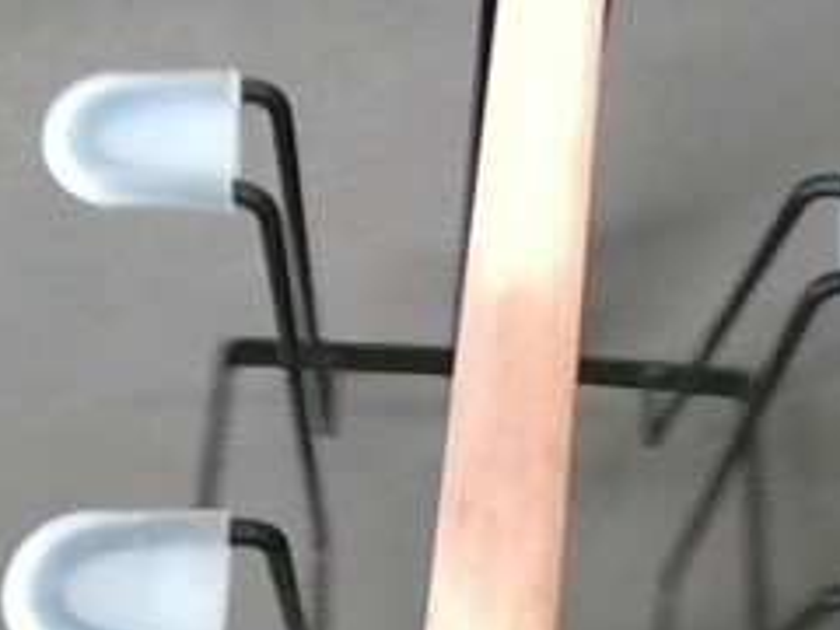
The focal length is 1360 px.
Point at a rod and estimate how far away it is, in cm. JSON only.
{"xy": [495, 579], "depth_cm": 13.6}
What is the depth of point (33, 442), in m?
0.382
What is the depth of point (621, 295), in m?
0.375
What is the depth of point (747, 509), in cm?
38.7
